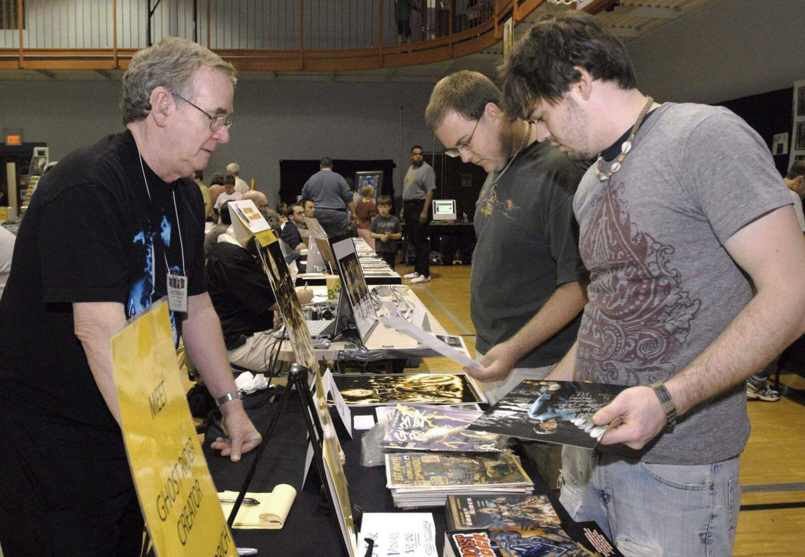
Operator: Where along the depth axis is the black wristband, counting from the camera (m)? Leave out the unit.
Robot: 1.67
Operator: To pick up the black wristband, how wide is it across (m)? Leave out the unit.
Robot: 0.02
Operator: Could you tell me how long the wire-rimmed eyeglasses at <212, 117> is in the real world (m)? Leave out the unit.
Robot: 0.13
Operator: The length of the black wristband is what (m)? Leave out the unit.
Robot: 0.09
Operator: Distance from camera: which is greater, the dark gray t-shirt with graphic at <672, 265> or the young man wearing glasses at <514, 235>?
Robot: young man wearing glasses
